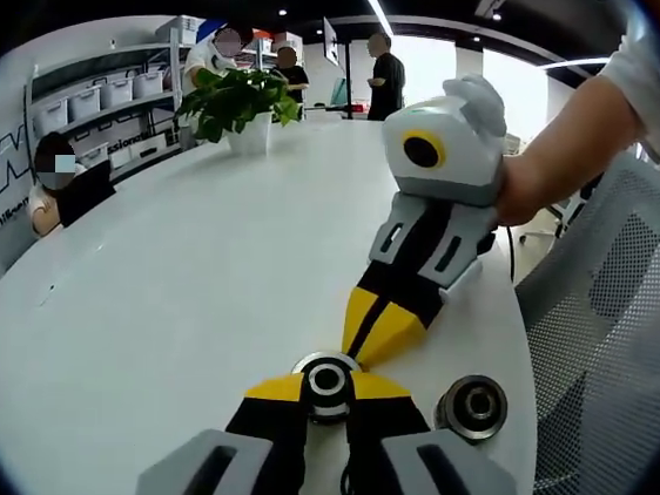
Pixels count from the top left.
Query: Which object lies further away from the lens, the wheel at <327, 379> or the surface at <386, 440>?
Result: Looks like the wheel at <327, 379>.
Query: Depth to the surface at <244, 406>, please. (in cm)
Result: The surface at <244, 406> sits about 7.1 centimeters away.
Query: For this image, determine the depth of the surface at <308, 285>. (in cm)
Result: 21.1 centimeters or so.
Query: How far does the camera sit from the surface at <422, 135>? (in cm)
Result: About 11.7 centimeters from the camera.
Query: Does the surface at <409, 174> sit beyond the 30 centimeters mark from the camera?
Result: No.
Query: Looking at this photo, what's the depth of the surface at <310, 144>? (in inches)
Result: It's about 29.4 inches away.
